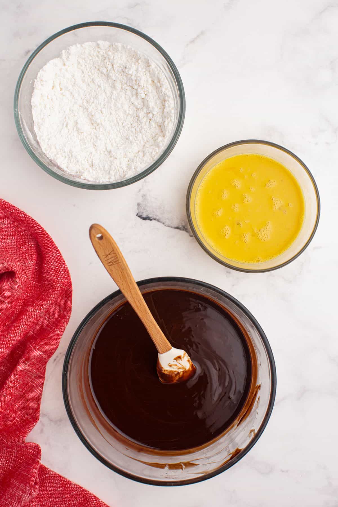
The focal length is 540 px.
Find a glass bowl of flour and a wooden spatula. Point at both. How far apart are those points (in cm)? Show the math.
Glass bowl of flour: pixel (99, 105), depth ~ 58.5 cm
Wooden spatula: pixel (127, 284), depth ~ 50.3 cm
Difference across the image ~ 19.4 cm
Depth difference = 58.5 - 50.3 = 8.2 cm
Straight-line distance = sqrt(difference across the image**2 + depth difference**2) = sqrt(19.4**2 + 8.2**2) = 21.1 cm
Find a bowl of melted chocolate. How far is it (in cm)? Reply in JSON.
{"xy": [158, 408], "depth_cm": 56.3}
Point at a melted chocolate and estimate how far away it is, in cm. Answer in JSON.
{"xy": [173, 401], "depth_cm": 56.2}
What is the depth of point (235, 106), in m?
0.61
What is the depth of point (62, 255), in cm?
61.4
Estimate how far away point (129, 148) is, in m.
0.58
